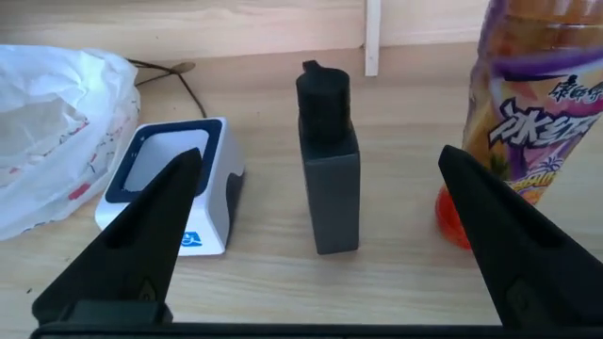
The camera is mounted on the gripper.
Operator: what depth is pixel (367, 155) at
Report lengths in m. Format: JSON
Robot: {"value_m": 0.328}
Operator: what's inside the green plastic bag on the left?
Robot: the bag is white, and its contents aren't clear
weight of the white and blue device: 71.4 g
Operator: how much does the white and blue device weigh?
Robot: 71.4 g
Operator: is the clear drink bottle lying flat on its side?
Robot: no, it isn't
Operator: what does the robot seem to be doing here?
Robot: probably reaching to grab the black bottle
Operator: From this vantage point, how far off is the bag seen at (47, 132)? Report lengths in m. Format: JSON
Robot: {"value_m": 0.454}
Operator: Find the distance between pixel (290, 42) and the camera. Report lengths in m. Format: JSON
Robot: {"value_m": 0.537}
